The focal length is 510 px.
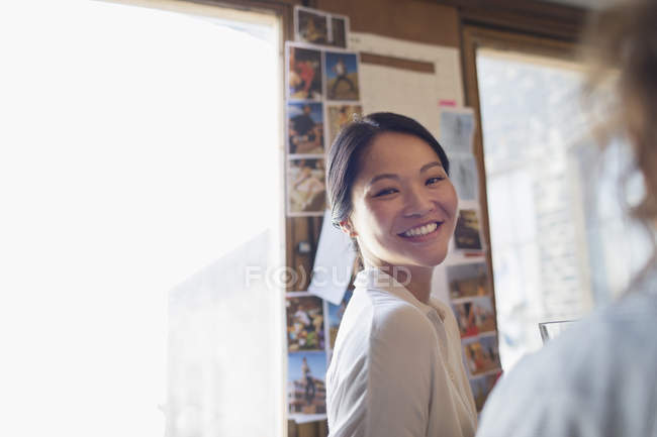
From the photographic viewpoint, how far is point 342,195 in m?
0.83

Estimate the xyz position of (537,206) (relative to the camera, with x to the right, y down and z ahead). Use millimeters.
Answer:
(952, -55, 2320)

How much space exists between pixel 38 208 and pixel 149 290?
36 cm

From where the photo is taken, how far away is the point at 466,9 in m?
2.00

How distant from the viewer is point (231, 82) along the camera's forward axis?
163 centimetres

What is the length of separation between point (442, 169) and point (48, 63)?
3.92 feet

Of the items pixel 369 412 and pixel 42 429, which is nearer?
pixel 369 412

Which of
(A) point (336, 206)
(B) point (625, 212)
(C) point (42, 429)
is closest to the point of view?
(B) point (625, 212)

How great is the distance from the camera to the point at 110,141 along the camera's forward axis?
1466 millimetres

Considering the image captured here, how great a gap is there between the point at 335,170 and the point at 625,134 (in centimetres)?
54

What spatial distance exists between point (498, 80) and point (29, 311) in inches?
74.1

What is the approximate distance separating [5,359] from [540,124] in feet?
7.32

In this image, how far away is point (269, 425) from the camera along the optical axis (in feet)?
4.98

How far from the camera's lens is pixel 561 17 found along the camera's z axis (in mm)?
2182

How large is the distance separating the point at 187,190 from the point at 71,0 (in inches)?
25.0

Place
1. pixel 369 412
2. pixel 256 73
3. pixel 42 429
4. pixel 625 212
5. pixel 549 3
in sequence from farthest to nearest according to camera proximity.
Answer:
pixel 549 3 > pixel 256 73 > pixel 42 429 > pixel 369 412 > pixel 625 212

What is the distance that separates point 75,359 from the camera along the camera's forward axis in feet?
4.43

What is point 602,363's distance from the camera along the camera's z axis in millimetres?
333

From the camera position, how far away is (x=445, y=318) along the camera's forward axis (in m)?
0.86

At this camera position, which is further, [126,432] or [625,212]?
[126,432]

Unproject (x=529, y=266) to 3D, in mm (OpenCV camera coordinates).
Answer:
(890, 215, 2258)

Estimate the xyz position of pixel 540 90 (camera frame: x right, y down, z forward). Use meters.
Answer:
(0.94, -0.57, 2.25)

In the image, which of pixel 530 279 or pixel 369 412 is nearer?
pixel 369 412
